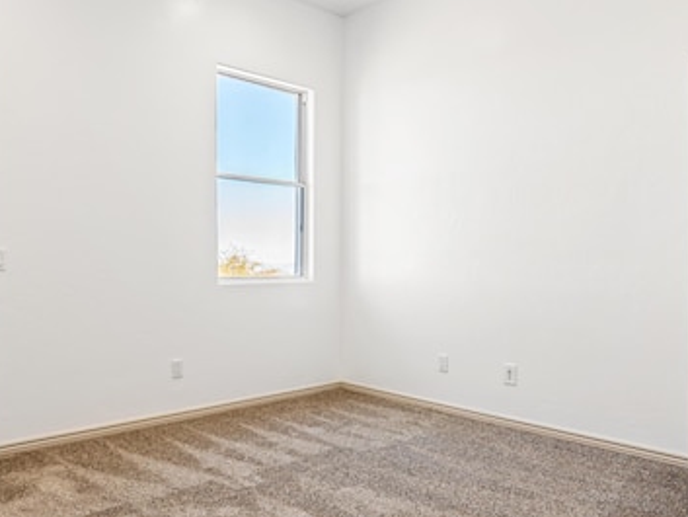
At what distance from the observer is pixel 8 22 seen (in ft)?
11.1

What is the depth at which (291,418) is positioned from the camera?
4.18 metres

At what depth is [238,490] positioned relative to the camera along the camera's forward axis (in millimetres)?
2860

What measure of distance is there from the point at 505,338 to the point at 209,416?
2024 millimetres

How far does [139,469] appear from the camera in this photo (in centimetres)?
314

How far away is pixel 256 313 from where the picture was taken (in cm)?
458

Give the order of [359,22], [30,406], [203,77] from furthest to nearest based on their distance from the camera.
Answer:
[359,22]
[203,77]
[30,406]

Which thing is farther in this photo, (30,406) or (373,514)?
(30,406)

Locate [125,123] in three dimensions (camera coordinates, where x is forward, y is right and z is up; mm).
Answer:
(3860, -1340, 821)

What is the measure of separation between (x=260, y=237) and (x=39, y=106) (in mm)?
1776

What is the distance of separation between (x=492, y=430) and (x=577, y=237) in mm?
1299

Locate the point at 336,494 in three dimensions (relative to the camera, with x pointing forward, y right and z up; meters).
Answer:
(2.84, -0.04, -1.07)

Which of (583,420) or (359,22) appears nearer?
(583,420)

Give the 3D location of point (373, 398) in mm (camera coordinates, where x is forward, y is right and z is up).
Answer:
(4811, 218, -1072)

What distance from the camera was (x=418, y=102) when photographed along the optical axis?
4.63 m

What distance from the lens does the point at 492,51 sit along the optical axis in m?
4.20

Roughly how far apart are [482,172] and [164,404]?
2.57 metres

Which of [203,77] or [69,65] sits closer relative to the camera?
[69,65]

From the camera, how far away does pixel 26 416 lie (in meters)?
3.41

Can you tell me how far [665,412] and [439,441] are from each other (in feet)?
3.99

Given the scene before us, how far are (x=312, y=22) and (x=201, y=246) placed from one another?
2.03 meters

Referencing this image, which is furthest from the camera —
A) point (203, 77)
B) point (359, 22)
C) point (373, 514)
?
point (359, 22)

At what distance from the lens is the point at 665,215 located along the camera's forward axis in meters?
3.43
